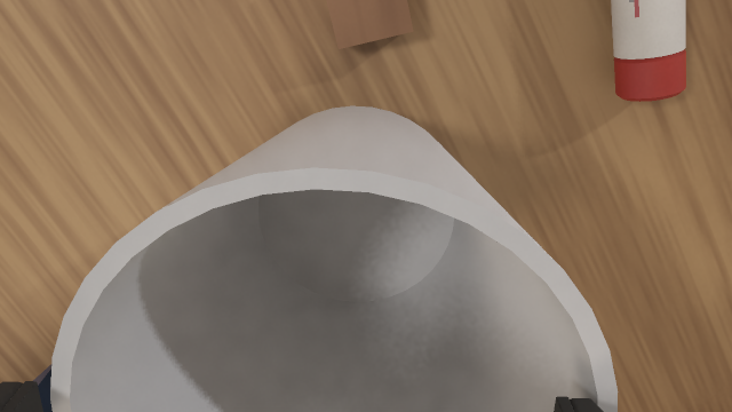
From the camera's viewpoint, the closer of the spot at x=671, y=326 and the spot at x=643, y=4 is the spot at x=643, y=4.
Seen from the camera, the cup at x=331, y=291 lies at a depth of 190 millimetres.
Depth comparison of the spot at x=137, y=372 and the spot at x=310, y=335: the farther is the spot at x=310, y=335.
Along the camera's viewing axis, the spot at x=280, y=69 is 170 millimetres out.
A straight line from the cup at x=331, y=291 to the spot at x=310, y=335 would be 19 millimetres long.
The z-distance from the camera to the spot at x=534, y=5 is 162 millimetres.
